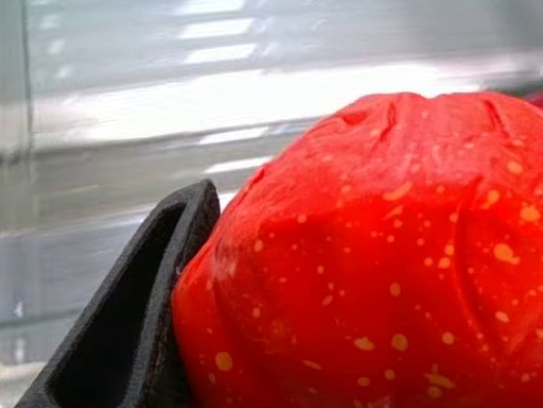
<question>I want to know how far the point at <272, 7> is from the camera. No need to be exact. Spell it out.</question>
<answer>fifty-six centimetres</answer>
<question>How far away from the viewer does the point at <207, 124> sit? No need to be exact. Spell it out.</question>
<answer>fifty-six centimetres</answer>
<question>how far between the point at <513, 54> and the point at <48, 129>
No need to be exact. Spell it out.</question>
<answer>thirty-eight centimetres</answer>
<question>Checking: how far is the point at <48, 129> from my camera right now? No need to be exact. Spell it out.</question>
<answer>fifty-four centimetres</answer>
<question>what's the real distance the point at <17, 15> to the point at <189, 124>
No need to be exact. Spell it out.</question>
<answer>fourteen centimetres</answer>
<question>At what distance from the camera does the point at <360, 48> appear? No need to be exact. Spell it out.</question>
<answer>fifty-seven centimetres</answer>
